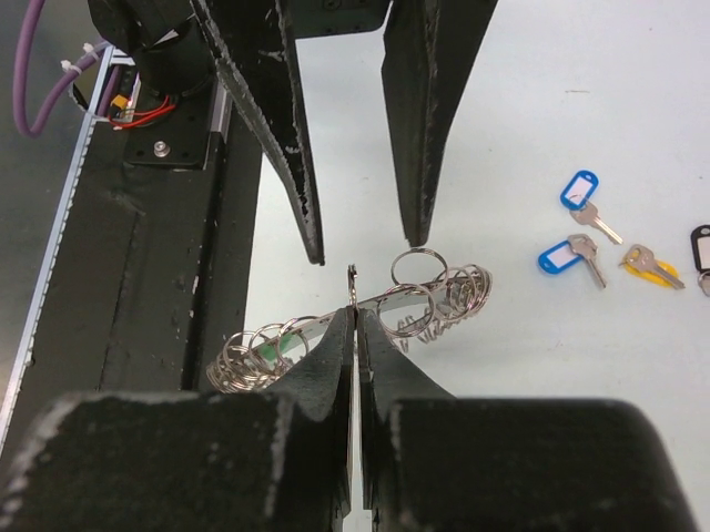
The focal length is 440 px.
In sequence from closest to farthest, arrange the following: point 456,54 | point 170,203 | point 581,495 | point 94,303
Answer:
point 581,495 → point 456,54 → point 94,303 → point 170,203

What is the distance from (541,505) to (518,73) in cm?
49.6

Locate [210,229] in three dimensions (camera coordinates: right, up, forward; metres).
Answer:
(-0.132, 0.034, 0.381)

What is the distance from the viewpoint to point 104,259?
0.360 m

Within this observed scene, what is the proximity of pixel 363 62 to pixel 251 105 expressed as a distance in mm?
377

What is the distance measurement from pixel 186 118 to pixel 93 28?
168mm

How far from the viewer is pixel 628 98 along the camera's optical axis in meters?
0.442

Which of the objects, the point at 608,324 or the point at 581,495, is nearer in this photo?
the point at 581,495

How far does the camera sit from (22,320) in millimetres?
343

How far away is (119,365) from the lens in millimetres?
333

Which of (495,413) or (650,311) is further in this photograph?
(650,311)

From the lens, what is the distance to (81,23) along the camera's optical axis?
450mm

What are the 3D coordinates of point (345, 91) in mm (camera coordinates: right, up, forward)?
(-14, 177, 431)

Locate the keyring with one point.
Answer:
[473,292]

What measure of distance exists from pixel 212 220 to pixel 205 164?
0.053 m

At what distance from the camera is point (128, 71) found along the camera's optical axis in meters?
0.427

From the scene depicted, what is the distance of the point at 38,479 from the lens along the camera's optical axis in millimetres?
31

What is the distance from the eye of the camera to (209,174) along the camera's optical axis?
0.390m

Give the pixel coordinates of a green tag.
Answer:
(270,351)
